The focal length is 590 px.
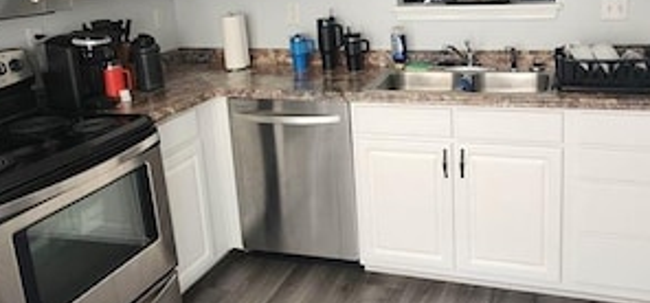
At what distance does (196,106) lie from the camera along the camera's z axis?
2596 mm

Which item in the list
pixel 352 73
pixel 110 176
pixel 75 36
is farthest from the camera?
pixel 352 73

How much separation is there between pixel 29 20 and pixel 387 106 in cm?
154

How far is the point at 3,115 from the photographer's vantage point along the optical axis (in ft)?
7.59

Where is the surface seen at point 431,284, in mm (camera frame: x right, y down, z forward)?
(485, 583, 2674)

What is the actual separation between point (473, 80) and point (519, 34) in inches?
12.4

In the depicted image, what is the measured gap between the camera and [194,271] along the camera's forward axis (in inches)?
106

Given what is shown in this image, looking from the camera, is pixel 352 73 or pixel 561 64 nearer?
pixel 561 64

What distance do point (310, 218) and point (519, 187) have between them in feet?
3.14

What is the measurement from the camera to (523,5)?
103 inches

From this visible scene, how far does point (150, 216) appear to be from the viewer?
7.45 feet

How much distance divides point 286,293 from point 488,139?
113 centimetres

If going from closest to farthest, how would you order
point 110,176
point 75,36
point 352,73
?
point 110,176
point 75,36
point 352,73

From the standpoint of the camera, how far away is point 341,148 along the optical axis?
2568 mm

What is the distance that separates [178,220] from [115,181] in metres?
0.53

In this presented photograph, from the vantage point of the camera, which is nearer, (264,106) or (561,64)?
(561,64)

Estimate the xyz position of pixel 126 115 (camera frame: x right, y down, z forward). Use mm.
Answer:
(-729, -144, 2243)

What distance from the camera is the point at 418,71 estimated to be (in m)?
2.75

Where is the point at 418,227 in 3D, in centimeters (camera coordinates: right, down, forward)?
(41, 32, 257)

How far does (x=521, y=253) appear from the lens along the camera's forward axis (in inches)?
95.5

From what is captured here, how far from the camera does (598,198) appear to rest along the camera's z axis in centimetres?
222

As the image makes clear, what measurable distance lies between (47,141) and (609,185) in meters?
2.01

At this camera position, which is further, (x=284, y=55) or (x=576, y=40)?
(x=284, y=55)
